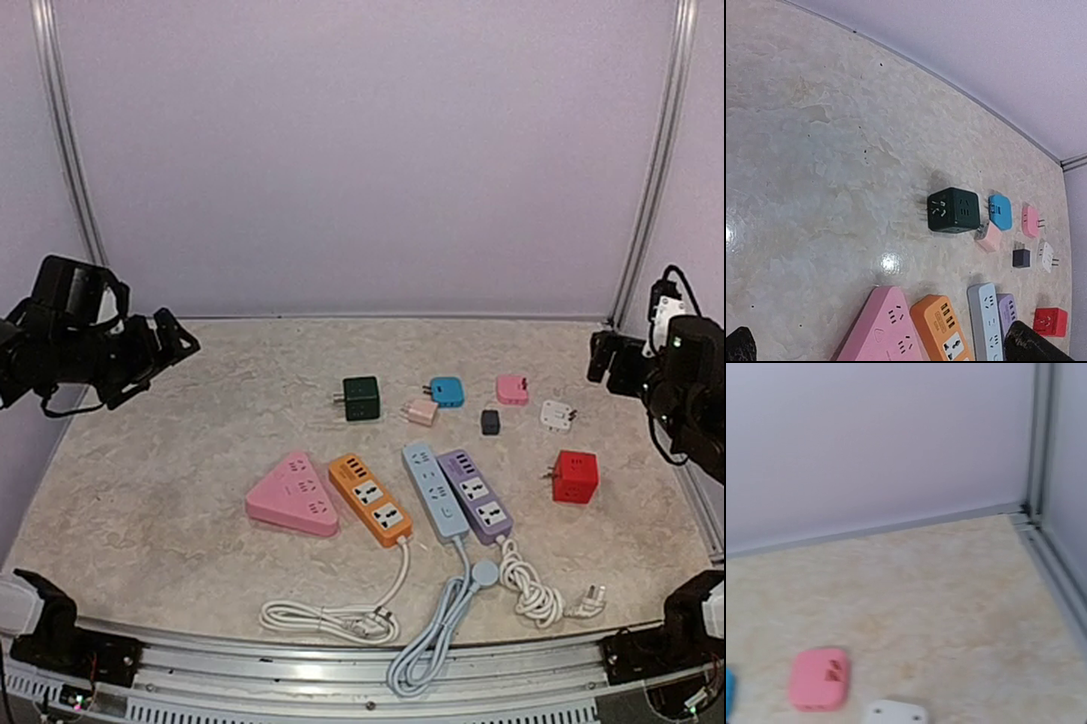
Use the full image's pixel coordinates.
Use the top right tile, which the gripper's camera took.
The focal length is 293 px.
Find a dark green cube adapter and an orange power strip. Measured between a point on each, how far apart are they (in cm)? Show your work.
Dark green cube adapter: at (954, 209), depth ≈ 38.9 cm
Orange power strip: at (943, 341), depth ≈ 35.7 cm
Difference across the image ≈ 17.8 cm
Depth difference = 38.9 - 35.7 = 3.2 cm
Total distance = √(difference across the image² + depth difference²) = √(17.8² + 3.2²) = 18.1 cm
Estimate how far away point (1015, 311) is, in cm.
45.7
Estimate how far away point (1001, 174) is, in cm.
57.6
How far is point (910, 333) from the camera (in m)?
0.33
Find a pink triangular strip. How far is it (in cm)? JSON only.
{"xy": [883, 349], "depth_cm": 30.1}
